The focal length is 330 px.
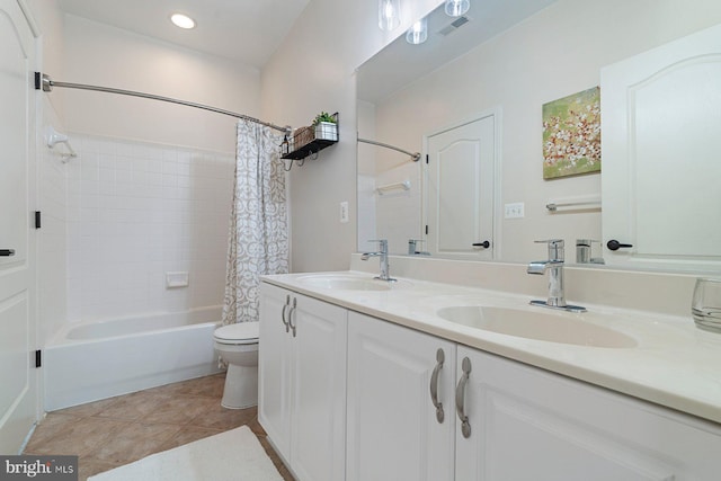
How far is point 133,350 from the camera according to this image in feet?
6.89

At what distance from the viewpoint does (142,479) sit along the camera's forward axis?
1.33 metres

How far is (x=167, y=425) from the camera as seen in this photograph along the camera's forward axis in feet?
5.74

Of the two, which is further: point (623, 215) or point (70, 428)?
point (70, 428)

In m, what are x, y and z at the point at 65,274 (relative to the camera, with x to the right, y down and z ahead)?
(-2.16, 0.25, 2.39)

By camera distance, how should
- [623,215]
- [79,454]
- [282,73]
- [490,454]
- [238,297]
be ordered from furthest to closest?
1. [282,73]
2. [238,297]
3. [79,454]
4. [623,215]
5. [490,454]

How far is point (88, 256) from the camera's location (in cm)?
250

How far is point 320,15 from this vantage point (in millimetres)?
2205

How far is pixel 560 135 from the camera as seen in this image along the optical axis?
102 cm

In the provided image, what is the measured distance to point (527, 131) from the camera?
1.10 metres

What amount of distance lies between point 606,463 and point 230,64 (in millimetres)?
3678

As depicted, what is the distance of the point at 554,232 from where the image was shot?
1.02 metres

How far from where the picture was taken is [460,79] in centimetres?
134

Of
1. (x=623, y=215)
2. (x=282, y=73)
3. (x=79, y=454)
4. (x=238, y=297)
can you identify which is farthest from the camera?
(x=282, y=73)

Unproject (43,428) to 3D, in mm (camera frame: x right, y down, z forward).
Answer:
(-1649, 978, 1690)

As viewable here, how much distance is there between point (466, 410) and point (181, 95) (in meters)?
3.30

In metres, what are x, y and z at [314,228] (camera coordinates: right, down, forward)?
(-0.33, -0.09, 2.38)

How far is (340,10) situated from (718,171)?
2010 mm

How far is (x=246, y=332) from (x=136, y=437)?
0.70 metres

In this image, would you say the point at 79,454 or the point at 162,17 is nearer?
the point at 79,454

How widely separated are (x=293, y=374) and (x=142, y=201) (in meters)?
2.30

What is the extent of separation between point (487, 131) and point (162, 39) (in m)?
2.96

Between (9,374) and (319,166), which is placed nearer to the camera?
(9,374)
